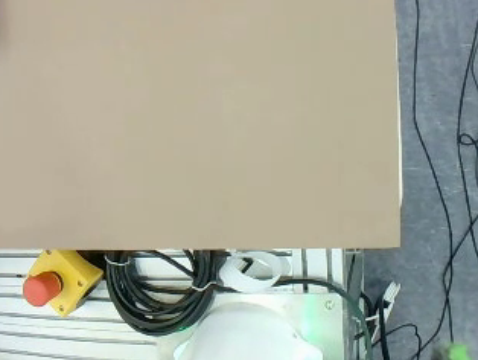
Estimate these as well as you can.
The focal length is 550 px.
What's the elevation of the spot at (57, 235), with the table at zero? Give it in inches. Roughly 0.0in.
